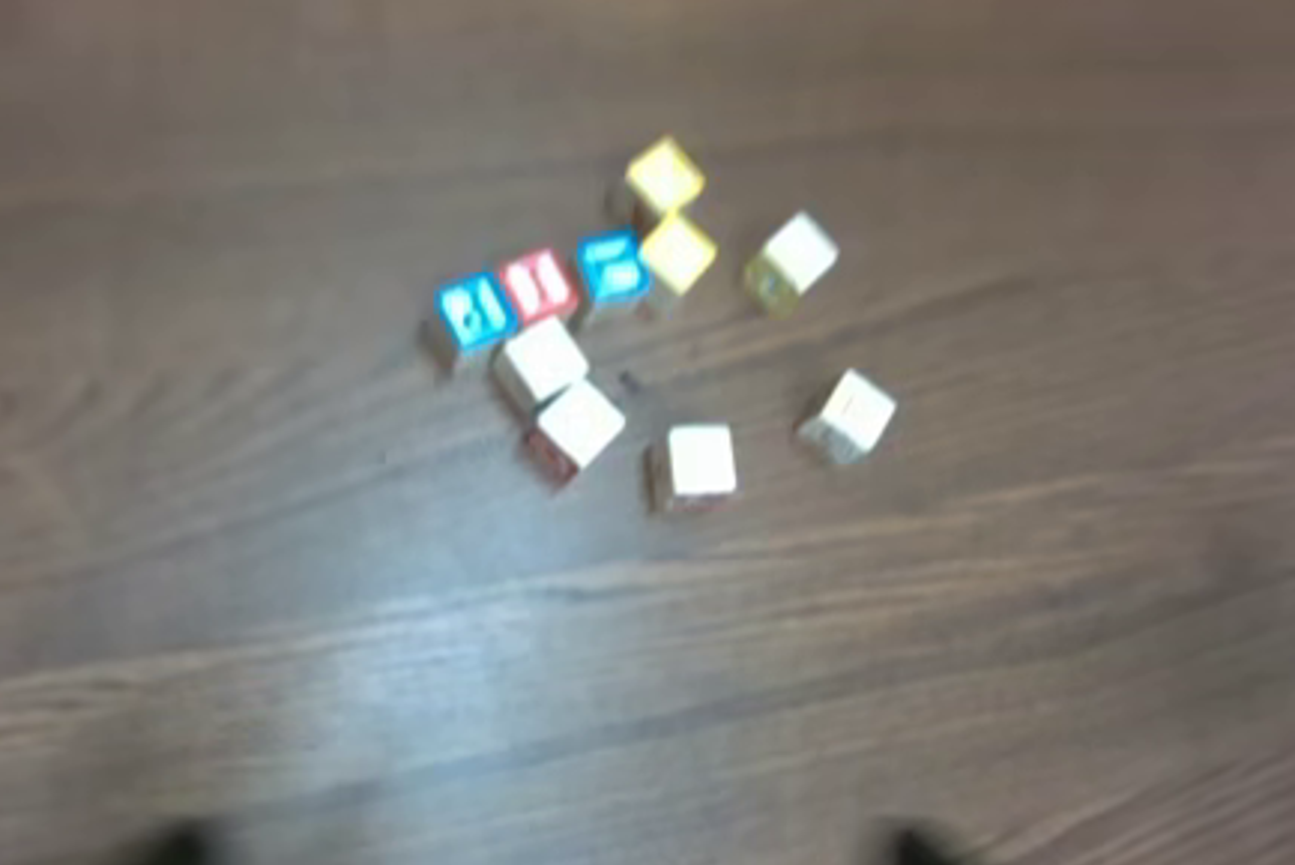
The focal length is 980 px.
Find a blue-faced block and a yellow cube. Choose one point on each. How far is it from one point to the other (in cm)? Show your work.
Blue-faced block: at (474, 324), depth ≈ 43.7 cm
Yellow cube: at (659, 190), depth ≈ 47.3 cm
Gap across the image ≈ 11.5 cm
Depth gap = 47.3 − 43.7 = 3.6 cm
Distance = √(gap across the image² + depth gap²) = √(11.5² + 3.6²) = 12.1 cm
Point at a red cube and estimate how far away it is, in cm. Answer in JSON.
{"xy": [539, 285], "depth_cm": 44.8}
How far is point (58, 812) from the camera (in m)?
0.385
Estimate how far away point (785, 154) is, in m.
0.532
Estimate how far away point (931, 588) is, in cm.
49.4
